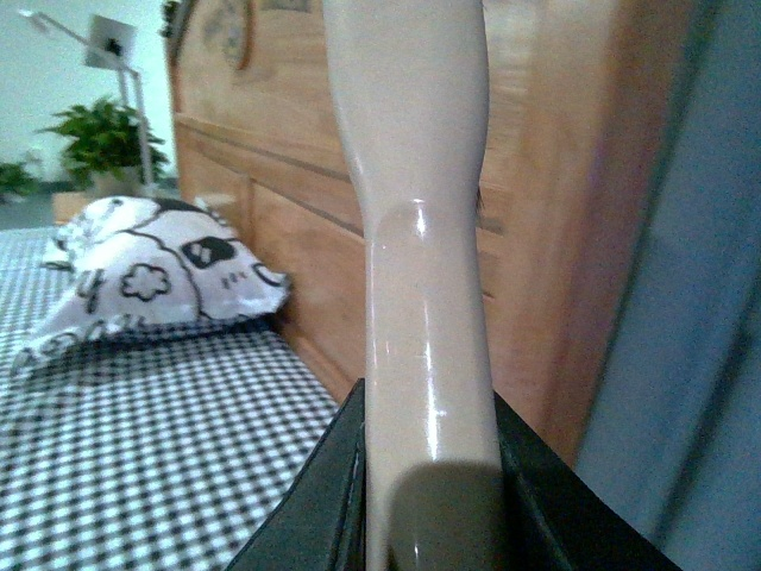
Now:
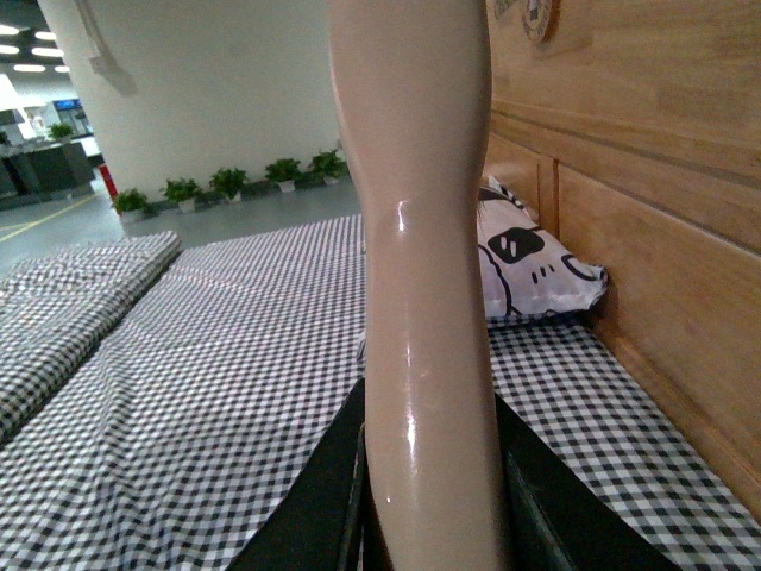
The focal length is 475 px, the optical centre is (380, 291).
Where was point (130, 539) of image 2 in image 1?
out of view
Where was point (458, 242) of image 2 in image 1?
moved
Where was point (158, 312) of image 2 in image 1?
out of view
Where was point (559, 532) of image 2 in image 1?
on the gripper
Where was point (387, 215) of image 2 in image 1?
moved
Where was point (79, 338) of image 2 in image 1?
out of view
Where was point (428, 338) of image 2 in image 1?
moved
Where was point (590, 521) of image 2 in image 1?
on the gripper
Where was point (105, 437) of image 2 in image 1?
out of view
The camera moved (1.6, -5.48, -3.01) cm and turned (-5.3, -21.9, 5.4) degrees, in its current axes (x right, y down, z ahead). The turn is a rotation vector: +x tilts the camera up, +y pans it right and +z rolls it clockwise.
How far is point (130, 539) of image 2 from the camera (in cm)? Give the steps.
In image 1: out of view, so can't triangulate
Depth ≈ 55.9 cm
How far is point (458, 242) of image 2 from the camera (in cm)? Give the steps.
In image 1: it moved, so can't triangulate
Depth ≈ 9.3 cm
